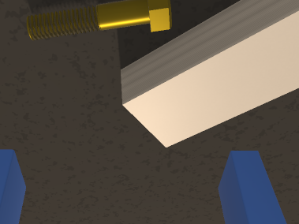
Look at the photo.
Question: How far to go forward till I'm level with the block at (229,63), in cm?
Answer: 4.9 cm.

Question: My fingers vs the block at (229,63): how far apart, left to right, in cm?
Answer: 4.1 cm right.

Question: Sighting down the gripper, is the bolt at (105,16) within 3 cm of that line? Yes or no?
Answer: Yes.

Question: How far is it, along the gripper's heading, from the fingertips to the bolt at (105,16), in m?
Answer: 0.058 m.

